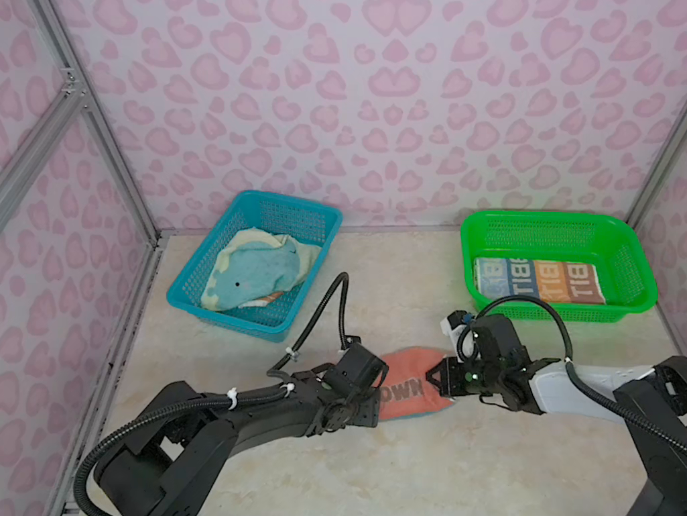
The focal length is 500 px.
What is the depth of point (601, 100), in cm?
101.2
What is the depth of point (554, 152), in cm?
110.6
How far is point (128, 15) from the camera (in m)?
0.880
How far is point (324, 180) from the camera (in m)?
1.159
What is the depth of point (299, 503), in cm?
83.7
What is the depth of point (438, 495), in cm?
83.9
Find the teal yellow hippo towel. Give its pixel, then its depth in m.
(259, 266), 1.094 m
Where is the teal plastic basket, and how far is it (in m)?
(317, 225), 1.156 m
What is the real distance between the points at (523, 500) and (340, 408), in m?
0.390
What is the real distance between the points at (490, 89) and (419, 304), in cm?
46.1
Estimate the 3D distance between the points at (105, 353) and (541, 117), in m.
1.044
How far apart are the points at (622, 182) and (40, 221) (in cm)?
120.8
